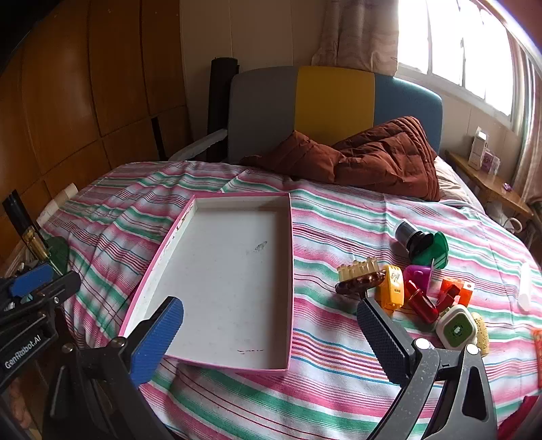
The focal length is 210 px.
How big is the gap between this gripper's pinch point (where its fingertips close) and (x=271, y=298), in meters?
0.12

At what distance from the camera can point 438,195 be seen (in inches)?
16.99

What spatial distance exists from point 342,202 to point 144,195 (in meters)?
0.47

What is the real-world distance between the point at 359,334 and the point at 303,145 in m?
0.39

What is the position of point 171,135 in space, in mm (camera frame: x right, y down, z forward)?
(-675, -698, 1206)

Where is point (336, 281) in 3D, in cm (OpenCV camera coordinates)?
(9.0, 6.0, 26.4)

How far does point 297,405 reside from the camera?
5.73 inches

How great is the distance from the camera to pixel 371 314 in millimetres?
89

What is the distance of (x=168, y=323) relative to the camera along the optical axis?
0.09 meters

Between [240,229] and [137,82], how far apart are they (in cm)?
122.0

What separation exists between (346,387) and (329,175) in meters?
0.41

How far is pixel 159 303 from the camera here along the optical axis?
0.768ft

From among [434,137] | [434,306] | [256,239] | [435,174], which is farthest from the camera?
[434,137]

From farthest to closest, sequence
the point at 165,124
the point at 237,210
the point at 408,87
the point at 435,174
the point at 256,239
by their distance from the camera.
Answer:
the point at 165,124 > the point at 408,87 > the point at 435,174 > the point at 237,210 > the point at 256,239

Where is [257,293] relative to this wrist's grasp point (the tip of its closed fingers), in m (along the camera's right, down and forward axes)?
(-0.016, 0.032, 0.118)

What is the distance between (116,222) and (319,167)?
0.47 metres

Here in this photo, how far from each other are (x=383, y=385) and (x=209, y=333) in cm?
19.9

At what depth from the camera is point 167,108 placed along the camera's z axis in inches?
42.55

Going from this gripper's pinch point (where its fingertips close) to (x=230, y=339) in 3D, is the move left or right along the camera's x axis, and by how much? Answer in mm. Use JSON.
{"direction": "left", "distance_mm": 43}

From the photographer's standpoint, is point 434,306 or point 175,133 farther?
point 175,133

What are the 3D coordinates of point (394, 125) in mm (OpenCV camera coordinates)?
(416, -370, 528)

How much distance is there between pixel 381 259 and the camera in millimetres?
287

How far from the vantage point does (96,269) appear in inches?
10.87

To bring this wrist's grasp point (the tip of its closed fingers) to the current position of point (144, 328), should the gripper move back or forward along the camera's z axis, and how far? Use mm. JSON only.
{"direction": "back", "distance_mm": 56}

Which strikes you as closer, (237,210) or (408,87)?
(237,210)

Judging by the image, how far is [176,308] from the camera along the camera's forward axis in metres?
0.10

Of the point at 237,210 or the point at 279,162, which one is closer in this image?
the point at 237,210
